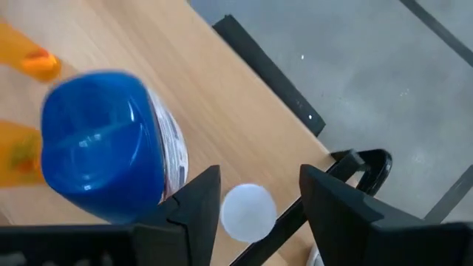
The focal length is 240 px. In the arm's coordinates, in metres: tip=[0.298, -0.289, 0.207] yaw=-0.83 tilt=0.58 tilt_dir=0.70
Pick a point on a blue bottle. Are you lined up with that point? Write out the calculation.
Blue bottle: pixel (100, 144)
Spot straight below the gripper: (253, 178)
Offset right in the image ≈ -0.061 m
Offset up in the image ≈ 0.009 m
Image right, in the arm's axes = (cos(yaw), sin(yaw)) = (cos(-0.83), sin(-0.83)) = (0.675, -0.738)
Image up, in the arm's axes = (-sin(yaw), cos(yaw)) = (0.738, 0.675)
Move = offset right × image right + offset up × image up = -0.061 × (0.675, -0.738) + 0.009 × (0.738, 0.675) = (-0.035, 0.051) m
Goal = tip + move = (0.298, -0.289) + (-0.035, 0.051) = (0.263, -0.238) m
Distance to move = √((-0.035)² + 0.051²) = 0.062 m
Lined up (within 0.02 m)? 0.062 ≥ 0.02, so no
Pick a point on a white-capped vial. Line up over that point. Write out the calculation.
White-capped vial: pixel (247, 210)
Spot straight below the gripper: (253, 178)
Offset right in the image ≈ -0.008 m
Offset up in the image ≈ -0.016 m
Image right, in the arm's axes = (cos(yaw), sin(yaw)) = (cos(-0.83), sin(-0.83)) = (0.675, -0.738)
Image up, in the arm's axes = (-sin(yaw), cos(yaw)) = (0.738, 0.675)
Move = offset right × image right + offset up × image up = -0.008 × (0.675, -0.738) + (-0.016) × (0.738, 0.675) = (-0.017, -0.005) m
Goal = tip + move = (0.298, -0.289) + (-0.017, -0.005) = (0.281, -0.294) m
Distance to move = √((-0.017)² + (-0.005)²) = 0.018 m
Lined up before the move (within 0.02 m)? 0.018 < 0.02, so yes
